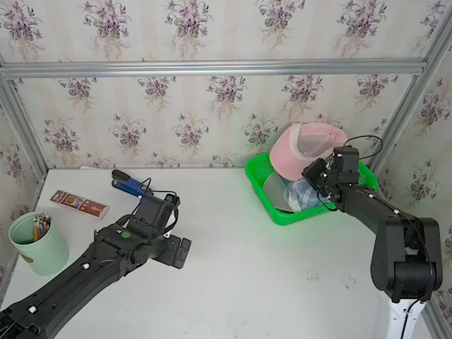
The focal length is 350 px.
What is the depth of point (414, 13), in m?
0.889
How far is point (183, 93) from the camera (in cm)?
106.3
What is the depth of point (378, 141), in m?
1.188
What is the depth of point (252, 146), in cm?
121.0
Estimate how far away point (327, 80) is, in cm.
103.5
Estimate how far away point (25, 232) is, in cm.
92.3
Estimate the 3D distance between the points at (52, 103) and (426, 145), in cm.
113.5
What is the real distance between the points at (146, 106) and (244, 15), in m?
0.386
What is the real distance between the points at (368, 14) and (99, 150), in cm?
89.5
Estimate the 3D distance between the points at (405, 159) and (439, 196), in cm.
16.4
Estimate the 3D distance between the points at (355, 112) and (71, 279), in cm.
101.0
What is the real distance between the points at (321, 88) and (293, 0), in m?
0.280
